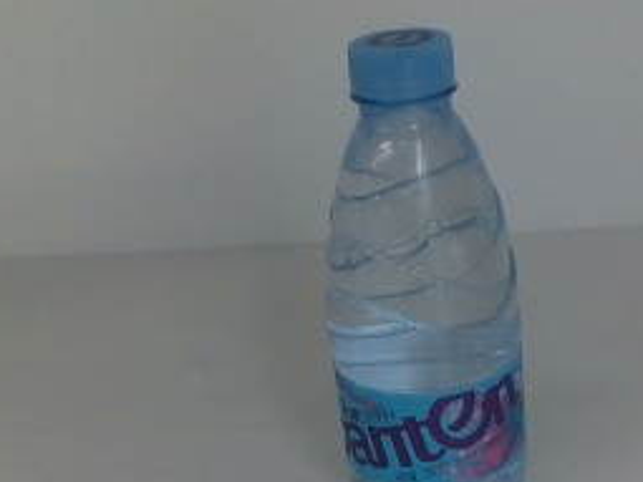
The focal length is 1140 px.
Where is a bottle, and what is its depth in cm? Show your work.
Location: (422, 306)
Edge pixels: (327, 291), (515, 273)
Size in the image = √((515 − 327)² + (291 − 273)²) = 189 px
Actual size ≈ 6.1 cm
Depth = focal length × actual size / size in the image = 1140 × 6.1 / 189 = 36.8 cm
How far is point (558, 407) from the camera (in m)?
0.48
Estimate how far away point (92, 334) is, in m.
0.58
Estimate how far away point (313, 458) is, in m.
0.46
